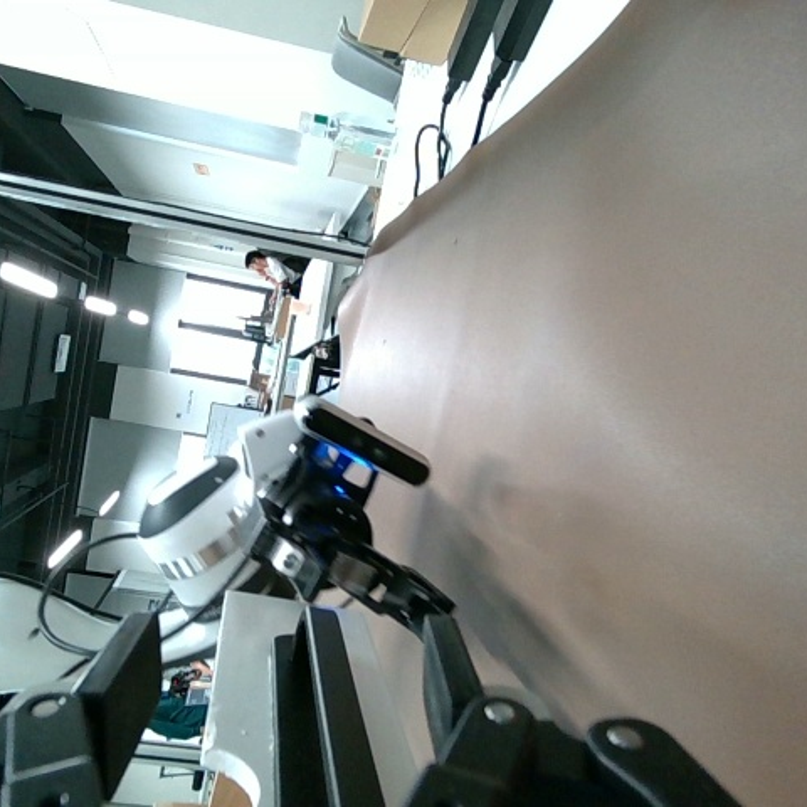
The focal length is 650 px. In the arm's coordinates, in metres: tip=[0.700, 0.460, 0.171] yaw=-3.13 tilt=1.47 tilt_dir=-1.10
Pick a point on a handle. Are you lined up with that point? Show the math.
Handle: at (337, 728)
Where the gripper would land, going straight down: right of the picture
Error right in the picture ~ -0.014 m
Error up in the picture ~ -0.013 m
Picture right, in the arm's axes = (cos(yaw), sin(yaw)) = (cos(-3.13), sin(-3.13)) = (-1.000, -0.012)
Picture up, in the arm's axes = (-sin(yaw), cos(yaw)) = (0.012, -1.000)
Move = error right * picture right + error up * picture up = -0.014 * (-1.000, -0.012) + (-0.013) * (0.012, -1.000) = (0.014, 0.013) m
Target = tip + move = (0.700, 0.460) + (0.014, 0.013) = (0.714, 0.473) m
Length of the move = sqrt(0.014**2 + 0.013**2) = 0.019 m
Lined up (within 0.02 m)? 0.019 < 0.02, so yes
